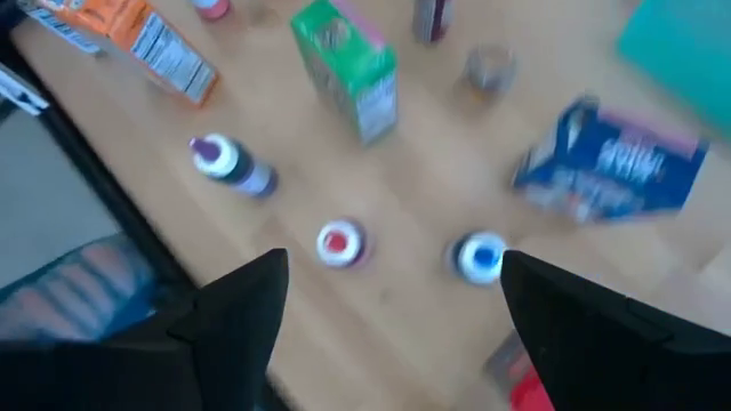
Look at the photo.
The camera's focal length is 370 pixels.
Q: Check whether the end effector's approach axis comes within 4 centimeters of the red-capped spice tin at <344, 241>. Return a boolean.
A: false
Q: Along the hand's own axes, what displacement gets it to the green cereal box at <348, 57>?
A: 2.0 centimeters left, 5.9 centimeters up, 15.7 centimeters forward
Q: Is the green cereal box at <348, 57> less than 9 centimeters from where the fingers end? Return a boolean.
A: false
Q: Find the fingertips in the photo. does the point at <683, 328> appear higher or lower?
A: lower
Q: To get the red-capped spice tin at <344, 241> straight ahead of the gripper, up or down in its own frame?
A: down
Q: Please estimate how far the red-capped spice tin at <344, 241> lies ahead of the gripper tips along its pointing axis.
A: about 12.3 centimeters
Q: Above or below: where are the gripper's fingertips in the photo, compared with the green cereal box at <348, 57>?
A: below
